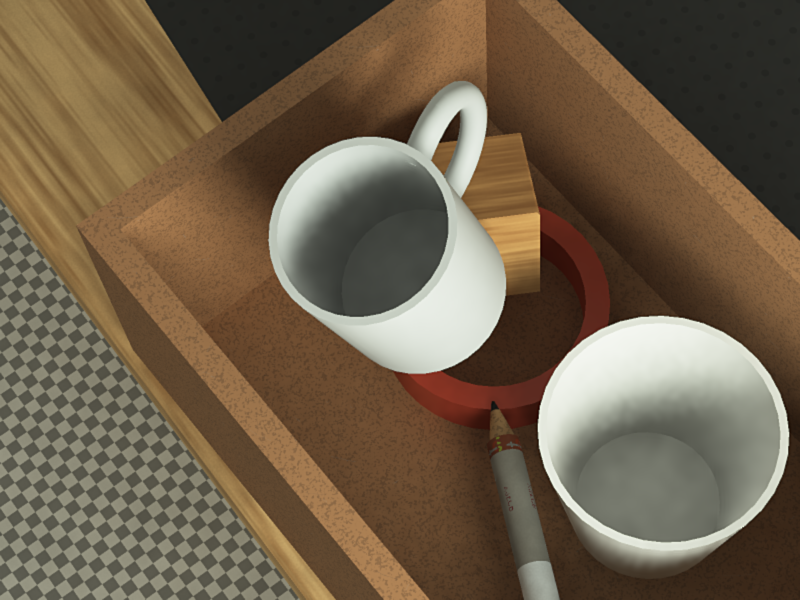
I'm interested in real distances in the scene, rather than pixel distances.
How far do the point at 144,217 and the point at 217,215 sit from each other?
0.045 metres

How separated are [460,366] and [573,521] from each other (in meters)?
0.109

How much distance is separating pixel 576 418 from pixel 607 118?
0.385ft

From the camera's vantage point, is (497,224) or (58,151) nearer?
(497,224)

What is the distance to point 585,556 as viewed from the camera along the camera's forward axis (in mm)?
774

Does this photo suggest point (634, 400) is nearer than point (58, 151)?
Yes

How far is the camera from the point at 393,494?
78.8cm

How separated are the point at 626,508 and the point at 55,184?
293mm

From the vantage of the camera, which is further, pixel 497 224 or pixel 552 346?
pixel 552 346

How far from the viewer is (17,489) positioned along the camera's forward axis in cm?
159.1

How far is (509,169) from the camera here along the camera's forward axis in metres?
0.763

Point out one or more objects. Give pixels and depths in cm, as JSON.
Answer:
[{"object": "mug", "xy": [393, 241], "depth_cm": 74.3}]

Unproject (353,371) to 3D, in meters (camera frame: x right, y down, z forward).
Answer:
(-0.020, 0.030, 0.812)

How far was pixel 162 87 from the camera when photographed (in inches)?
34.53

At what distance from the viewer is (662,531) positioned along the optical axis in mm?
772

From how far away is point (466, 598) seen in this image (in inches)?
30.28

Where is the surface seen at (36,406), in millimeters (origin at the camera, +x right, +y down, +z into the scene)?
(-307, 90, 1620)

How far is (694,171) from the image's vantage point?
71.1 centimetres
